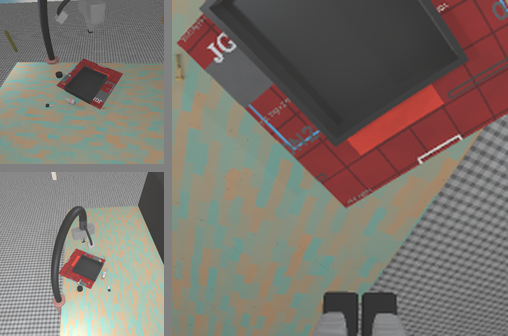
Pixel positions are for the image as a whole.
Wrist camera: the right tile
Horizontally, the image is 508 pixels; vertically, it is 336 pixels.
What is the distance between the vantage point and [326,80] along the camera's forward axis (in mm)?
389

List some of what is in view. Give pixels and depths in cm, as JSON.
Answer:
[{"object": "tray", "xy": [334, 20], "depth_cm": 35.2}]

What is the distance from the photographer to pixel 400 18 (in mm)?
348

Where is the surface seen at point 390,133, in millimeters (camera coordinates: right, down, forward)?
(58, -41, 424)

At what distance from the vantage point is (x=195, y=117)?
1.368 ft

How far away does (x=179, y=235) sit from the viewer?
525 mm

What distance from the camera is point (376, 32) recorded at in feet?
1.17

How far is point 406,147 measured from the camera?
433mm

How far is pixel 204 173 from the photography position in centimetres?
46.1

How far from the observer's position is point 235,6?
0.34m
